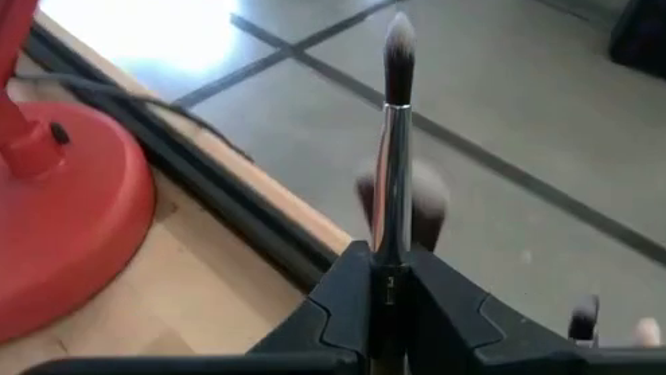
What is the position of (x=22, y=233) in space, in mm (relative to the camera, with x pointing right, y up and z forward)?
(-139, -21, 201)

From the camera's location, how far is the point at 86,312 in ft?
0.670

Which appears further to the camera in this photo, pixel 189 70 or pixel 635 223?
pixel 189 70

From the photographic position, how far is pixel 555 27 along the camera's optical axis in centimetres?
214.7

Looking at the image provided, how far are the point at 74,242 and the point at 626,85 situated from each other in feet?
7.143

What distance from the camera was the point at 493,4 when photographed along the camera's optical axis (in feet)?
7.573

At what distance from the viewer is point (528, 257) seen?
1241 mm

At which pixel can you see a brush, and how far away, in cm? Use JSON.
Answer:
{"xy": [396, 124], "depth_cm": 9.4}

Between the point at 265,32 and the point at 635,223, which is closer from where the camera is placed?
the point at 635,223

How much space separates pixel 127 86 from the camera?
29.6cm

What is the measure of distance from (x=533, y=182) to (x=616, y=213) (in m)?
0.268

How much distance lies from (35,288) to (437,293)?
0.606ft

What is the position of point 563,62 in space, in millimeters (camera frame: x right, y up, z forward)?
(1046, 568, 1938)

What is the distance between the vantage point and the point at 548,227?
1.312m

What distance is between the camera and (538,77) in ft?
6.080

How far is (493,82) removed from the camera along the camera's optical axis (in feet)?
5.964

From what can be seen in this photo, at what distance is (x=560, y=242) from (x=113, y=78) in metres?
1.299

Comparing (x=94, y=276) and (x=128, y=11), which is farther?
(x=128, y=11)
